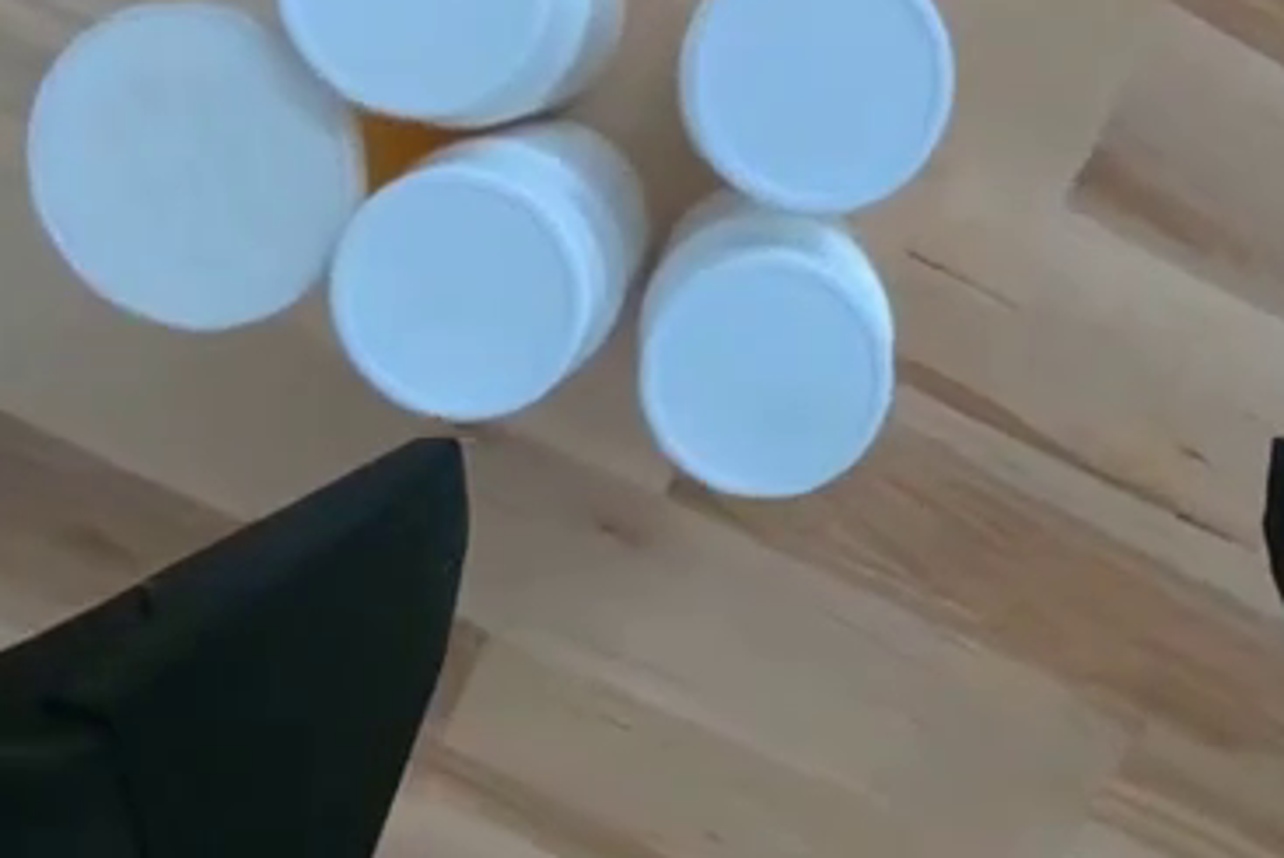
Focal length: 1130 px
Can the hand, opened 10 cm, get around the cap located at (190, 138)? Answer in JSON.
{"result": true}

